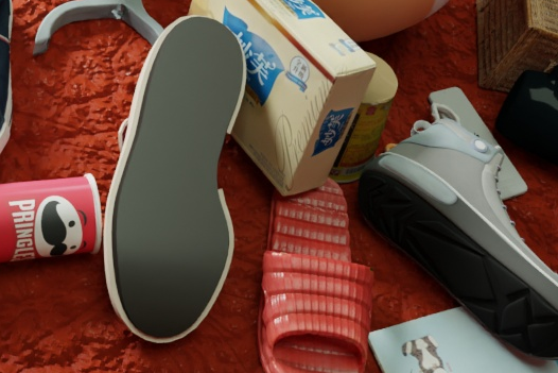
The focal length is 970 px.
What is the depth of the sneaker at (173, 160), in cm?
88.7
